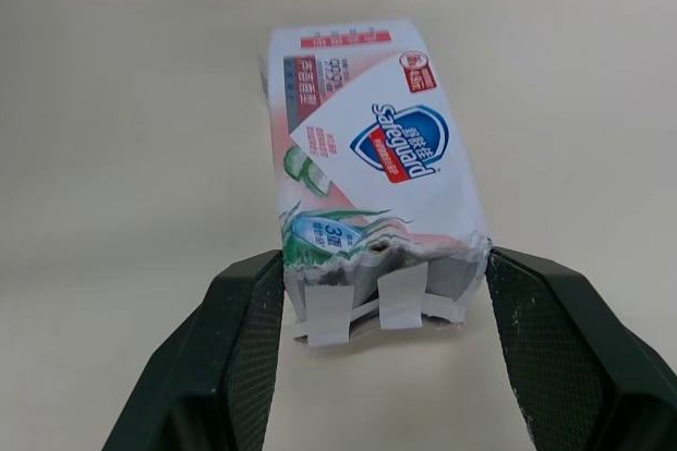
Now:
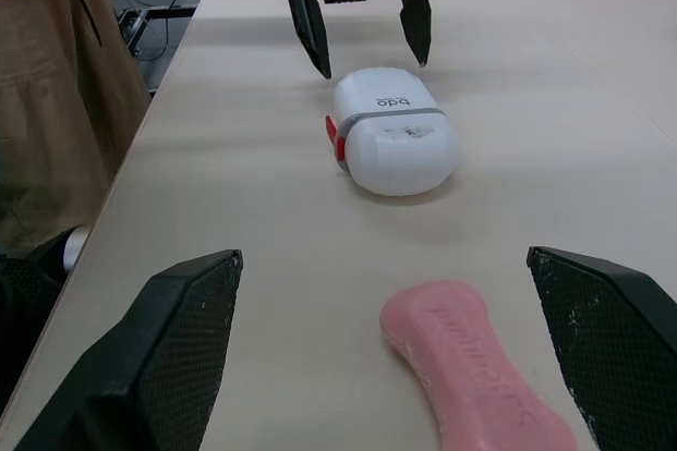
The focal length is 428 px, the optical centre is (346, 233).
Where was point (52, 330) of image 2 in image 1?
out of view
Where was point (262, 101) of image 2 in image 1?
out of view
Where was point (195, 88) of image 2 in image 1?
out of view
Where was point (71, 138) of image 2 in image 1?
out of view
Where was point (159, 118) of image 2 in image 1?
out of view
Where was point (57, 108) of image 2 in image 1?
out of view
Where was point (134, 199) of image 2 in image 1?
out of view
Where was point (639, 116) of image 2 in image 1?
out of view
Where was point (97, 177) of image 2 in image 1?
out of view
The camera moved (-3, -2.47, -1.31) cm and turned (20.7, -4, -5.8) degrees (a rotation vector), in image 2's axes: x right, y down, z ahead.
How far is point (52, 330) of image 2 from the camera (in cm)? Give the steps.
Same point in image 1: out of view, so can't triangulate
Depth ≈ 18.9 cm
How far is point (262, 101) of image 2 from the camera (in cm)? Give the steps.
Same point in image 1: out of view, so can't triangulate
Depth ≈ 32.0 cm
